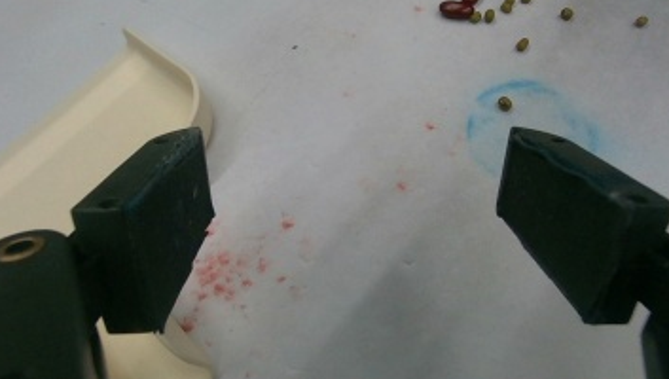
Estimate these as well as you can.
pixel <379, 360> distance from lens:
12.9 cm.
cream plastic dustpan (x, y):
<46, 156>
